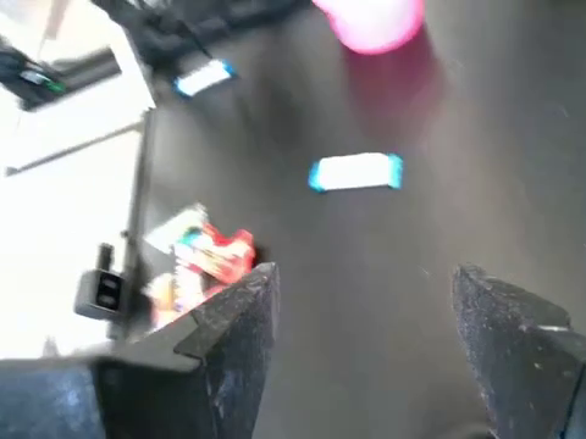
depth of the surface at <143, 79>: 62.9 cm
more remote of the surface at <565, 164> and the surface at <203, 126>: the surface at <203, 126>
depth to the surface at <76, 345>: 47.6 cm
